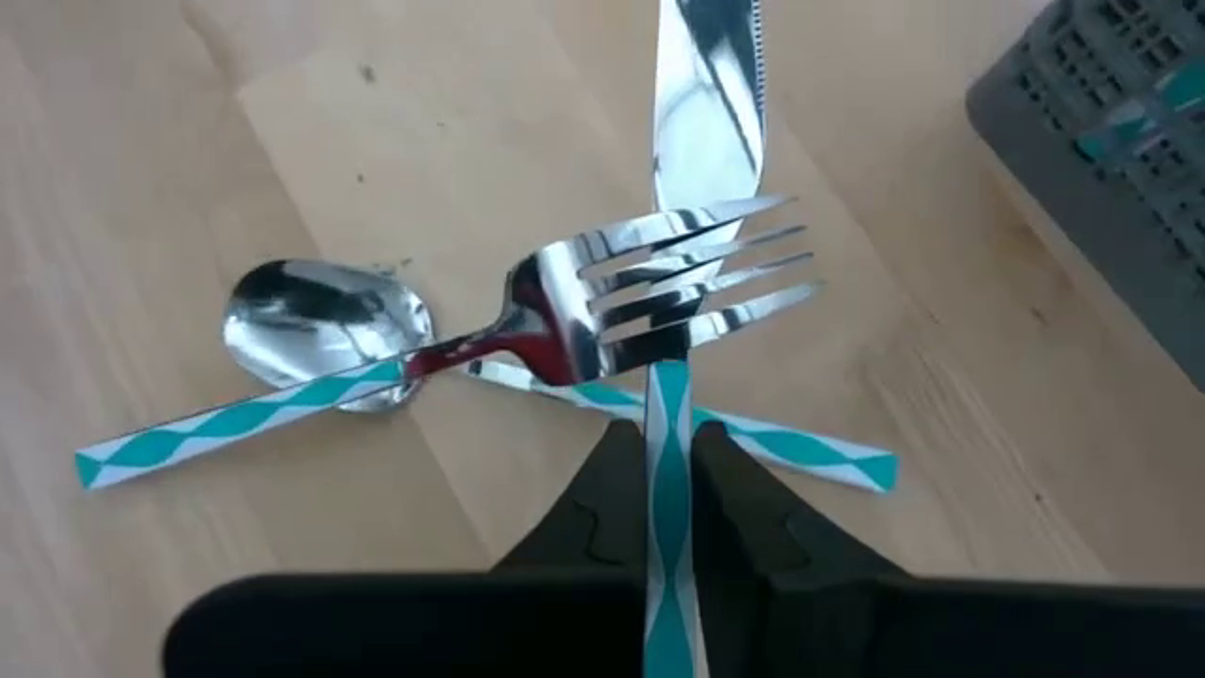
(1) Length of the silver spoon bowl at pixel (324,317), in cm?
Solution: 5.0 centimeters
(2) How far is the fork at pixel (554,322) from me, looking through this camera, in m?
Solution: 0.091 meters
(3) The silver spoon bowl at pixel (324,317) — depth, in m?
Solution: 0.162 meters
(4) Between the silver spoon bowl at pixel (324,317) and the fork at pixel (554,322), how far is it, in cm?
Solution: 9.8 centimeters
